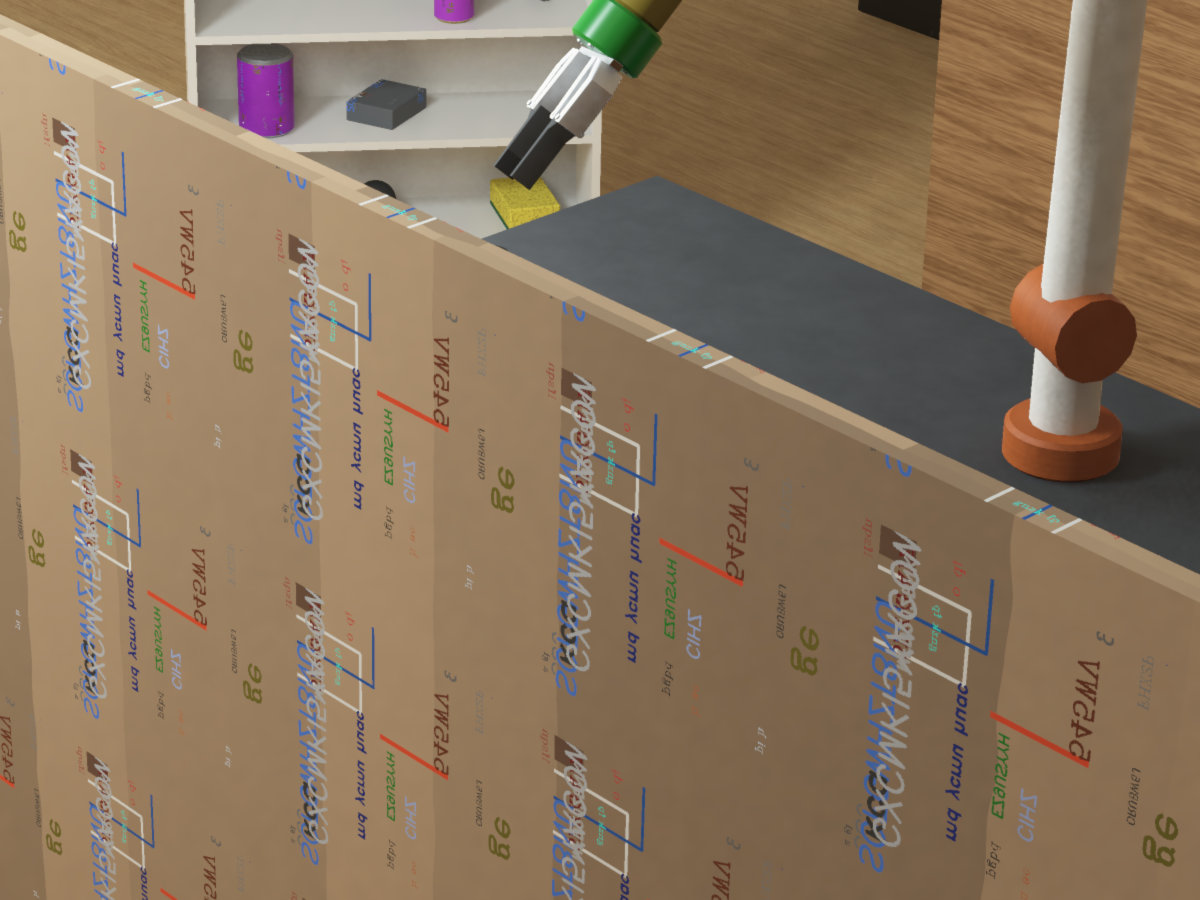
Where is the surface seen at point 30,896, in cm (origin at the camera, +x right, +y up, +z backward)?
(-39.6, -31.0, -244.9)

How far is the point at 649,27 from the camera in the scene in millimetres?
2591

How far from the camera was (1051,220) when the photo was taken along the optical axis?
2.81 m

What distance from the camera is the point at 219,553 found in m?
2.13

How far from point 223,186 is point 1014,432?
1.05 metres

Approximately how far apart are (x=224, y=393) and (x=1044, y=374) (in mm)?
983

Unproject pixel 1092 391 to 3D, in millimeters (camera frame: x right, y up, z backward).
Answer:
(401, 48, -2867)

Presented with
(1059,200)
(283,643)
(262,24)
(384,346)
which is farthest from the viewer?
(262,24)

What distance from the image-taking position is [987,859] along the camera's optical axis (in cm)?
170.7

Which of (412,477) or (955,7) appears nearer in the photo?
(412,477)

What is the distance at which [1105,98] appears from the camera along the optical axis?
9.001ft

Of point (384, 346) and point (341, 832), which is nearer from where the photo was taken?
point (384, 346)

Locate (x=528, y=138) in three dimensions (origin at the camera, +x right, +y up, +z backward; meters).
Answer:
(-0.054, 0.234, -2.641)

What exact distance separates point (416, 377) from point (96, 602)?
42.0 cm

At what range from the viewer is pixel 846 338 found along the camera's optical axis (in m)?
3.11

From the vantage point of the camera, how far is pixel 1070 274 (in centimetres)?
281.4

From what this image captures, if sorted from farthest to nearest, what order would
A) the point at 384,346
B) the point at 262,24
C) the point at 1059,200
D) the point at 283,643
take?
the point at 262,24 > the point at 1059,200 > the point at 283,643 > the point at 384,346

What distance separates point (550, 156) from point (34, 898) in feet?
2.14

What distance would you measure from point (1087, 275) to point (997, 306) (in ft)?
6.62

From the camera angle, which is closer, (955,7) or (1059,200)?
(1059,200)

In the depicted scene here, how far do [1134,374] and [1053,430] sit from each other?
6.008 feet

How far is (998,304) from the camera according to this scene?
4.82 m

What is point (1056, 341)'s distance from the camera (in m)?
2.81
